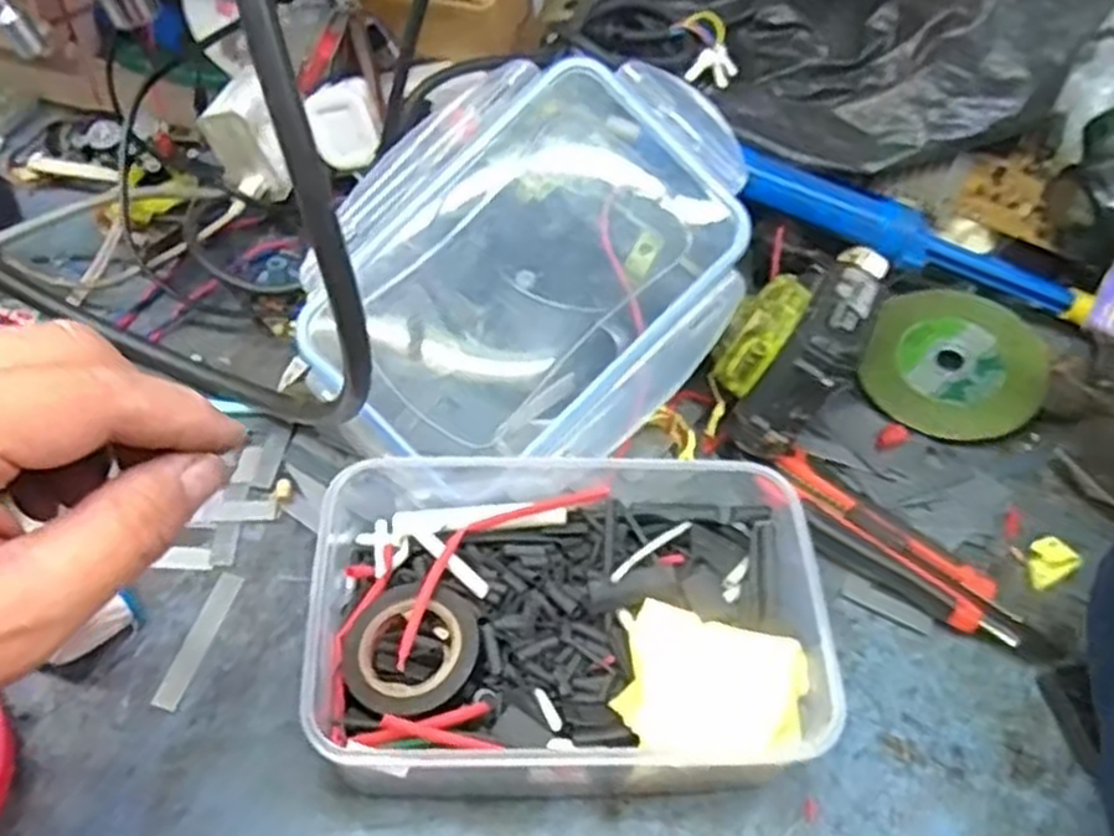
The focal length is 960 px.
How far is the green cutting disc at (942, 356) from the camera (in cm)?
54.9
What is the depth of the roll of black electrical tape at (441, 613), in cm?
39.0
